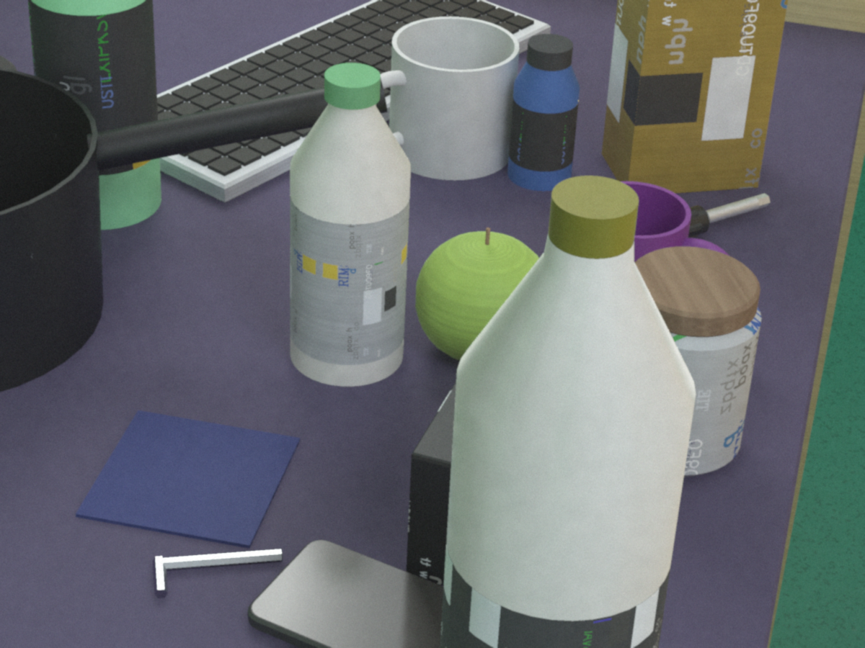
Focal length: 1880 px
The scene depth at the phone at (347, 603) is 92 cm.
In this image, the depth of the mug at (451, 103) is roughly 125 cm.
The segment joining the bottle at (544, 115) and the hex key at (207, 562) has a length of 44 cm.
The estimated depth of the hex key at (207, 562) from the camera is 94 cm.
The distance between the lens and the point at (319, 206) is 102 cm.
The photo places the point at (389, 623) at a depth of 91 cm.
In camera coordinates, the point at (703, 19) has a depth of 121 cm.
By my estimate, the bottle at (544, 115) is 125 cm from the camera.
